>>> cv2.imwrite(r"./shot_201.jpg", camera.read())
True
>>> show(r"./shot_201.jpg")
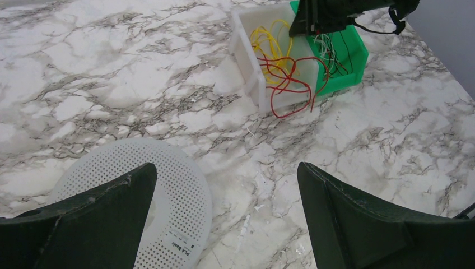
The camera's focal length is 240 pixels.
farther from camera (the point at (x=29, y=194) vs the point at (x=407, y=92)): point at (x=407, y=92)
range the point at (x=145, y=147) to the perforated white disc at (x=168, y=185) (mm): 63
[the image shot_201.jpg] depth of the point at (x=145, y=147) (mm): 333
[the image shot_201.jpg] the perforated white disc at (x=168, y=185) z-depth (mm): 320
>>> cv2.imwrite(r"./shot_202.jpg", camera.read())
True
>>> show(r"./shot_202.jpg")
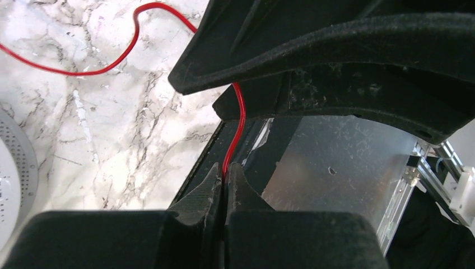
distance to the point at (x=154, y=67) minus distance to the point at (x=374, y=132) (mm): -245
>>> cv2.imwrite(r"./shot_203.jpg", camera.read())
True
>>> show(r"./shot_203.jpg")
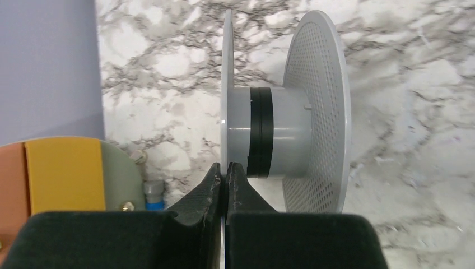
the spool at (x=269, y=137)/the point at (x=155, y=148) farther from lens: point at (x=155, y=148)
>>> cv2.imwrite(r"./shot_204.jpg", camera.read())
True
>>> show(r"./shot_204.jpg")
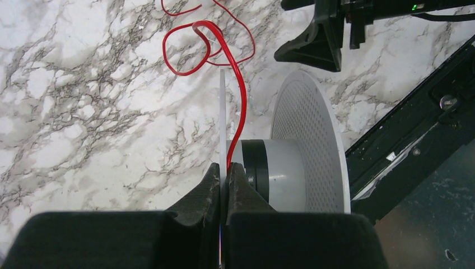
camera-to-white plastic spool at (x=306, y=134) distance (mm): 171
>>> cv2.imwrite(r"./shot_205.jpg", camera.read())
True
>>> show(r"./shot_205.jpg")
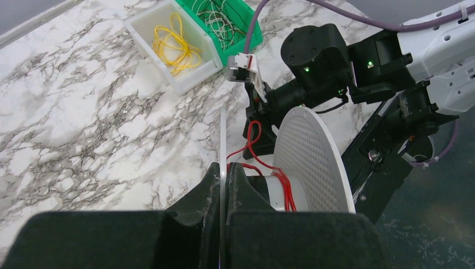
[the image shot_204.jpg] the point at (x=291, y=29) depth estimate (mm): 413
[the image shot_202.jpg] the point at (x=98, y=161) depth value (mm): 292
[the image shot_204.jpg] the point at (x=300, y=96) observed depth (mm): 184
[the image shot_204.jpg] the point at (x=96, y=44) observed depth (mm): 415
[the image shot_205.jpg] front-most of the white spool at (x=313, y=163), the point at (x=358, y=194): white spool at (x=313, y=163)
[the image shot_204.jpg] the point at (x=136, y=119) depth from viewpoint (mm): 421
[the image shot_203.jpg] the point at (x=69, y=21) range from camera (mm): 500
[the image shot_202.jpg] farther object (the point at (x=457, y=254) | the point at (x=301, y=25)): point at (x=457, y=254)
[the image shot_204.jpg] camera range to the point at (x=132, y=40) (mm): 415
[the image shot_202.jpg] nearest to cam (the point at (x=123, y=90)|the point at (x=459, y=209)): point at (x=123, y=90)
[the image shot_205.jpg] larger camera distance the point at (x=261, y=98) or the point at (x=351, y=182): point at (x=351, y=182)
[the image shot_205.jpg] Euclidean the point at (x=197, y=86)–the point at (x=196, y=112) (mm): 62
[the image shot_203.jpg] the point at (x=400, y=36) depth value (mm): 256
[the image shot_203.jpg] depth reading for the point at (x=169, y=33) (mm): 406
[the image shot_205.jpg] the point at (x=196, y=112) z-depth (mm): 522
